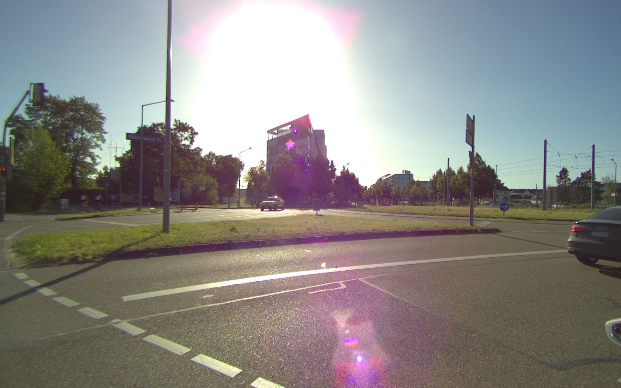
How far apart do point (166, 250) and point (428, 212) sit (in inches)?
852

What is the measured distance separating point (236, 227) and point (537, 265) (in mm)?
8357

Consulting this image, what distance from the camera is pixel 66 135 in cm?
5741

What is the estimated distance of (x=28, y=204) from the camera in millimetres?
27762

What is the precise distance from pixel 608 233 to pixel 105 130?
81.1 metres

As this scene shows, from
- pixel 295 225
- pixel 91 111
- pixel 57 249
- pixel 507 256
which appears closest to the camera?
pixel 57 249

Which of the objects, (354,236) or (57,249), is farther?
(354,236)

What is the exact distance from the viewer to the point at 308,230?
1069 centimetres

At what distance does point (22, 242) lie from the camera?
7726 mm

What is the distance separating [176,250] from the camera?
302 inches

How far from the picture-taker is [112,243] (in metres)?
7.50

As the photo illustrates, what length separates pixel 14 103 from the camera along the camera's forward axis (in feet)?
50.0

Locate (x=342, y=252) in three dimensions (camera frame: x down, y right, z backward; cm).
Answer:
(132, 72, -779)

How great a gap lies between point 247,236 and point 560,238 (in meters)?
7.60

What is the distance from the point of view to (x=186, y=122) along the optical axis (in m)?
61.5

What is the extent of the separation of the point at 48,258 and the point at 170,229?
159 inches

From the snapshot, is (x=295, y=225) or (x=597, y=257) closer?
(x=597, y=257)

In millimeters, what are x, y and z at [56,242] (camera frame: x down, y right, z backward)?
(1093, -6330, -7865)

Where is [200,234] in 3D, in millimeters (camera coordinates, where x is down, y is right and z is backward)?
(1052, -3244, -9151)

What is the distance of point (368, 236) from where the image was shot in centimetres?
1089

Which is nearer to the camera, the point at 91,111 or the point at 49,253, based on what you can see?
the point at 49,253

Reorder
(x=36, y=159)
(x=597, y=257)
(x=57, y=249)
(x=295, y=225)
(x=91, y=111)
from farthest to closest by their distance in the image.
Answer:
1. (x=91, y=111)
2. (x=36, y=159)
3. (x=295, y=225)
4. (x=57, y=249)
5. (x=597, y=257)

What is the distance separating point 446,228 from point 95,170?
62.6 meters
